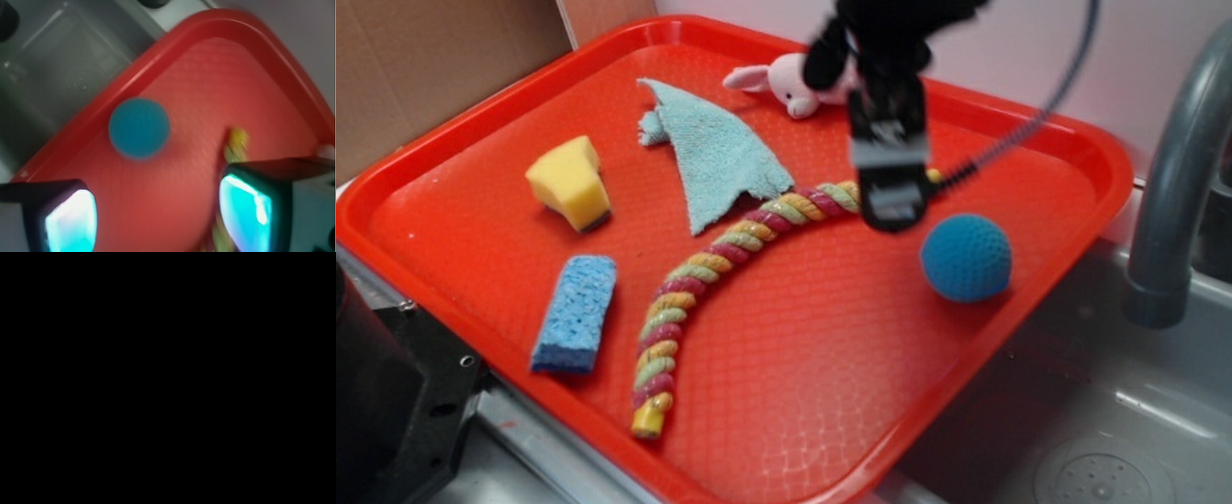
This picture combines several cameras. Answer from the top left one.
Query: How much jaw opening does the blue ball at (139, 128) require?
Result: about 3.8 cm
